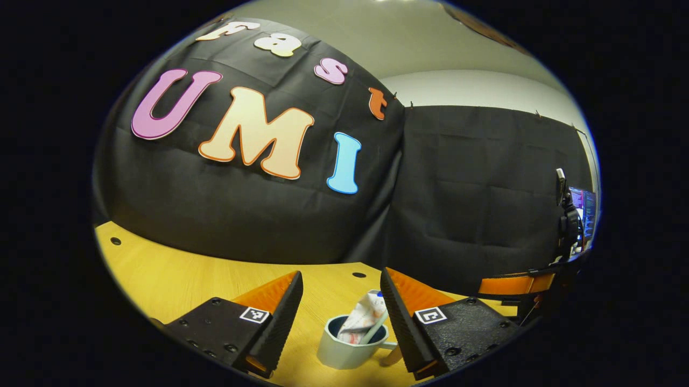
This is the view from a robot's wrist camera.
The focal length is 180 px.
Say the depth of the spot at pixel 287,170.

Approx. 54.7 centimetres

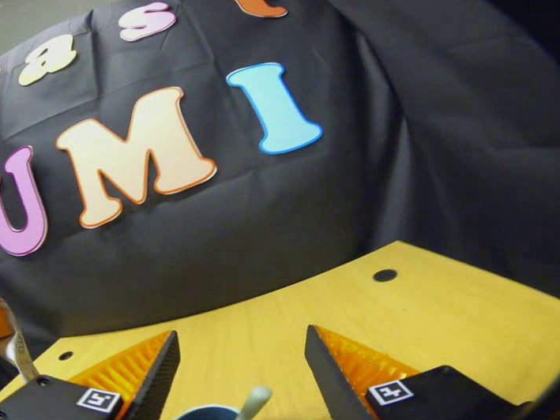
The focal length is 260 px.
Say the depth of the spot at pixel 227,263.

Approx. 59.0 centimetres

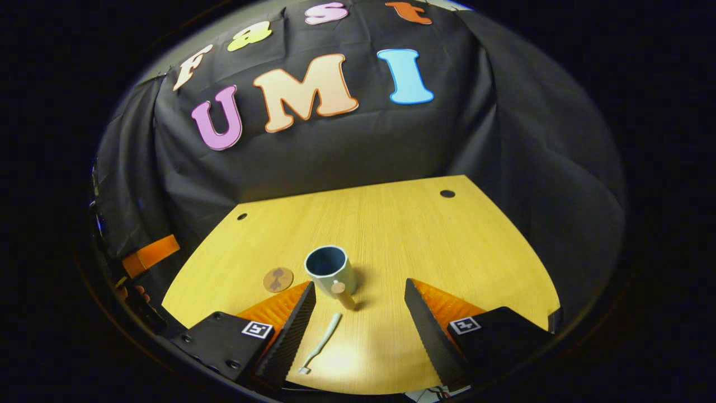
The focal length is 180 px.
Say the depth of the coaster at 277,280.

Approx. 36.5 centimetres

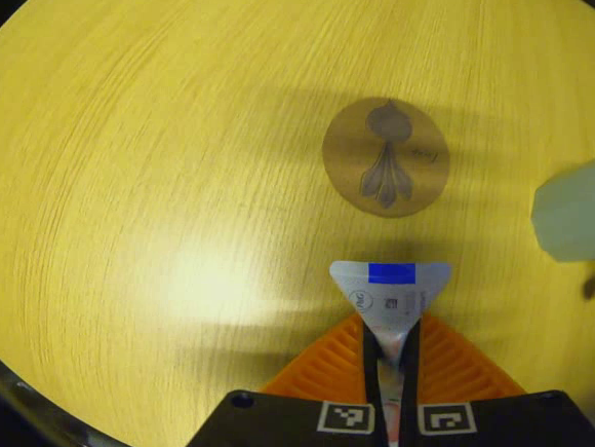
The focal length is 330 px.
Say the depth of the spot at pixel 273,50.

Approx. 20.2 centimetres

